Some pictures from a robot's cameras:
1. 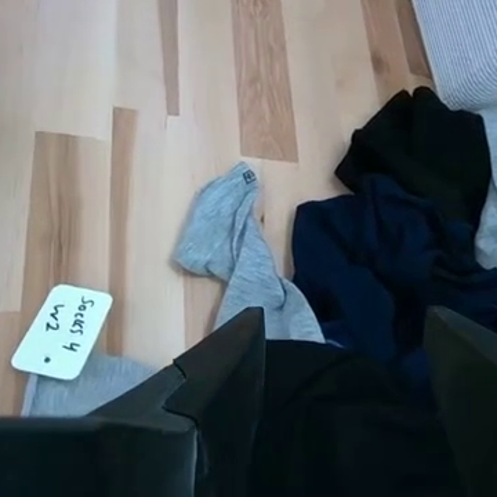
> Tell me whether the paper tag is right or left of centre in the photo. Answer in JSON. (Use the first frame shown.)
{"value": "left"}
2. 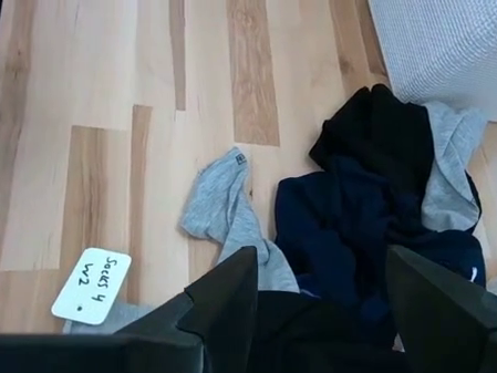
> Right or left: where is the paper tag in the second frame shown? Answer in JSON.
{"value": "left"}
